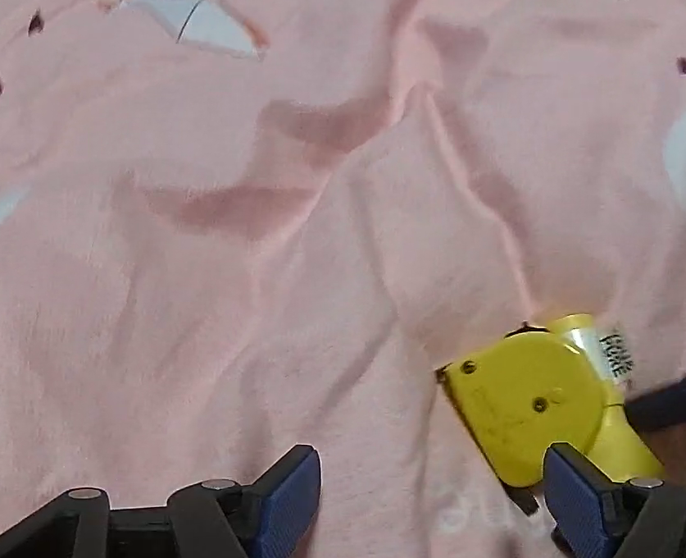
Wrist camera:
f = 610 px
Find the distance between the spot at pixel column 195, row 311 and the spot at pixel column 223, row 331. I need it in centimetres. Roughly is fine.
1

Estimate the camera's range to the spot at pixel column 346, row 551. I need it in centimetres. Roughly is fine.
16

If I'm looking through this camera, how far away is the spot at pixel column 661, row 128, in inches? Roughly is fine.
10

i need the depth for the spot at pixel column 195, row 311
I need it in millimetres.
195

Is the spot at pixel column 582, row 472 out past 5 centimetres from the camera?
Yes.

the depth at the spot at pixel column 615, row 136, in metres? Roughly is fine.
0.26

